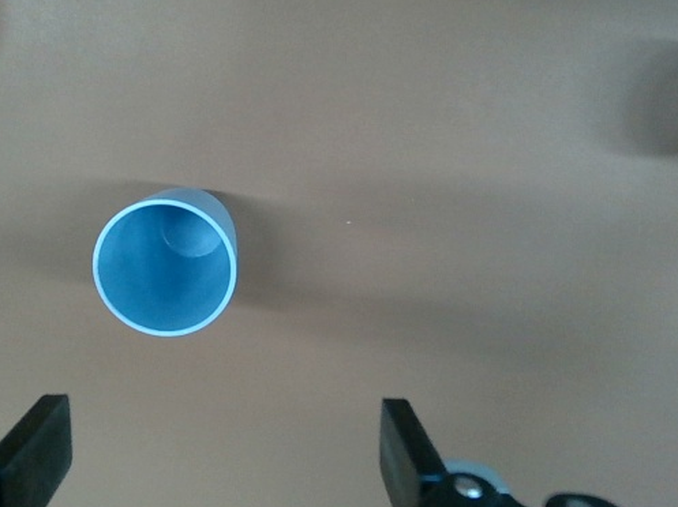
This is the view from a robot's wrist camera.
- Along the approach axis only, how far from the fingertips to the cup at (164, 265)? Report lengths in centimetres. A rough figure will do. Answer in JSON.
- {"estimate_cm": 21}
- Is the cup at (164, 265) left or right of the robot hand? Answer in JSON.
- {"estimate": "left"}
